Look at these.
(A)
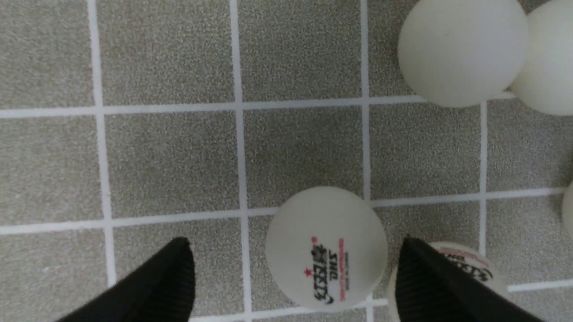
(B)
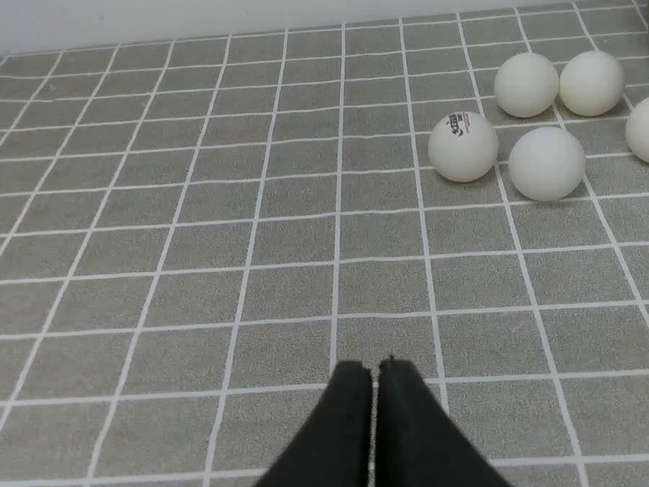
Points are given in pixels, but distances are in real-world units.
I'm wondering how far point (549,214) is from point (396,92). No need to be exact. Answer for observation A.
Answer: 83 mm
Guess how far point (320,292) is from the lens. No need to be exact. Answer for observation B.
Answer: 318 mm
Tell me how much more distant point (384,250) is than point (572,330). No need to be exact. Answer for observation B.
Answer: 50 mm
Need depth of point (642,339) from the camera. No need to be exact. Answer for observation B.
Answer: 279 mm
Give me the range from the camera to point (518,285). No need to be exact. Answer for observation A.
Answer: 168 mm
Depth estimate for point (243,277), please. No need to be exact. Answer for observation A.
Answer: 151 mm
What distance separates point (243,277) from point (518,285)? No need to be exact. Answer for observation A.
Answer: 113 mm
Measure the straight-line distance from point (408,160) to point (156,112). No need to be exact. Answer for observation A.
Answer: 95 mm
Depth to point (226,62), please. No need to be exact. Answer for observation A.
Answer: 143 mm
